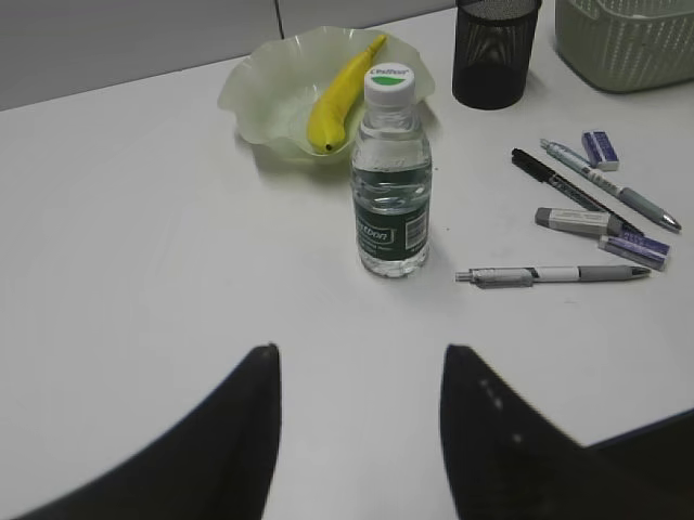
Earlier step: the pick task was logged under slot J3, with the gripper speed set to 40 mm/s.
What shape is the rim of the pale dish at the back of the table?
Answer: Wavy and scalloped
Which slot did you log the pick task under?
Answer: I logged the pick task under slot J3.
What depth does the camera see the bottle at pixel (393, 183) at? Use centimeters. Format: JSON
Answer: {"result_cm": 35.7}
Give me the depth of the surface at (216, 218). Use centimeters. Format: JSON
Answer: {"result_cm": 49.6}
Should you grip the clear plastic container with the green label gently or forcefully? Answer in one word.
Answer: Gently
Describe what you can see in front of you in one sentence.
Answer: A white table holds a clear water bottle, a yellow banana in a pale wavy-edged bowl, a black mesh holder, a basket, and several pens and small erasers, with my two dark gripper fingers in the foreground.
